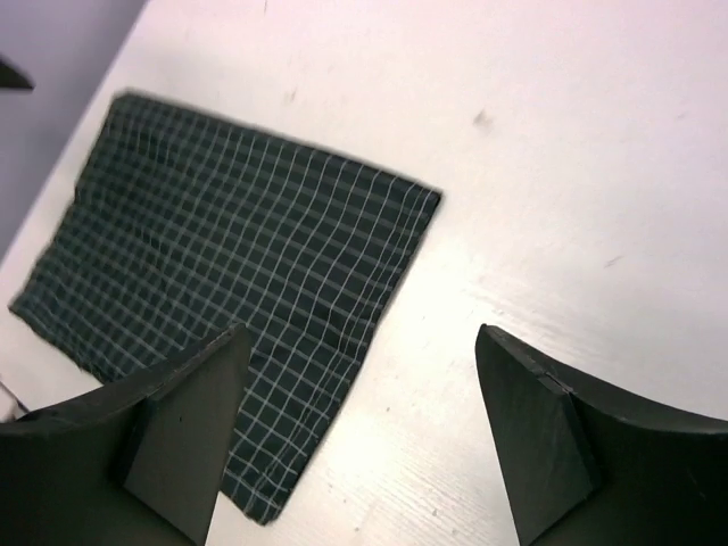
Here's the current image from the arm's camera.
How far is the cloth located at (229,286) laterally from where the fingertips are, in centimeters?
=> 11.8 cm left
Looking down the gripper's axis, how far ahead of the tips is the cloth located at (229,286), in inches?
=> 6.7 in
